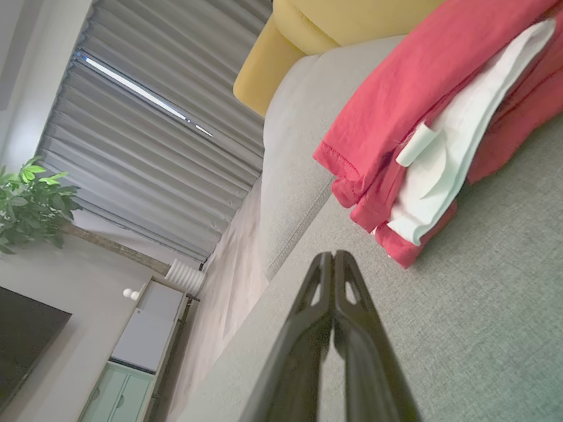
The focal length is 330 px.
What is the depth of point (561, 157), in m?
0.159
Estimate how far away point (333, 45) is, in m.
1.491
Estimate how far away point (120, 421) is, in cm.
192.7
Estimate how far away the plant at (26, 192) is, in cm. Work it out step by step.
True size ≈ 67.7 cm
Endpoints: (21, 166), (36, 241)
Apparent size = √((36 - 21)² + (241 - 166)²) = 76 px
Distance = focal length · true size / apparent size = 330 · 67.7 / 76 = 294.0 cm
